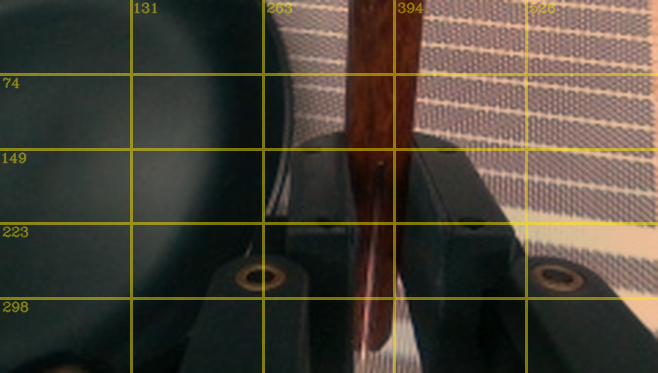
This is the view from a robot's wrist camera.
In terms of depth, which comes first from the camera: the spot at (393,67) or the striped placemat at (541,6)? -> the spot at (393,67)
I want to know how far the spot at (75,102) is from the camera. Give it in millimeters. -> 231 mm
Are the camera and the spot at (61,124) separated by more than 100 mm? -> yes
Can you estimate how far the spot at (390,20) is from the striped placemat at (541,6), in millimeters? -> 177 mm
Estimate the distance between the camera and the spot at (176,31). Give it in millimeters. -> 234 mm
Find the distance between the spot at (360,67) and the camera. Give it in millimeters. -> 88 mm
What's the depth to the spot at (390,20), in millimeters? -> 83 mm
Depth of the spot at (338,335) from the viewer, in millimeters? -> 81 mm
